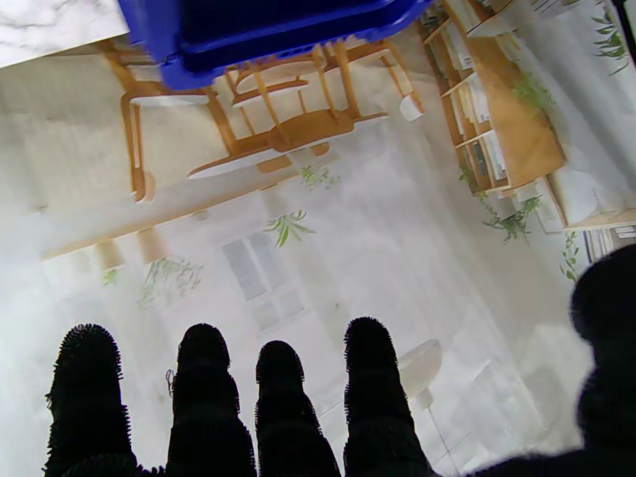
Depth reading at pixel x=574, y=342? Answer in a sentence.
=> The depth at pixel x=574, y=342 is 796 millimetres.
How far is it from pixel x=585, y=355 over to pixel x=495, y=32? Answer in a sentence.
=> Measured in 3D, the distance from pixel x=585, y=355 to pixel x=495, y=32 is 766 millimetres.
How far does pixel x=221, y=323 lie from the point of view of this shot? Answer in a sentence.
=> Pixel x=221, y=323 lies at roughly 527 millimetres from the camera.
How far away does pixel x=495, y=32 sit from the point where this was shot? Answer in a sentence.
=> Seen from the camera, pixel x=495, y=32 lies at a depth of 911 millimetres.
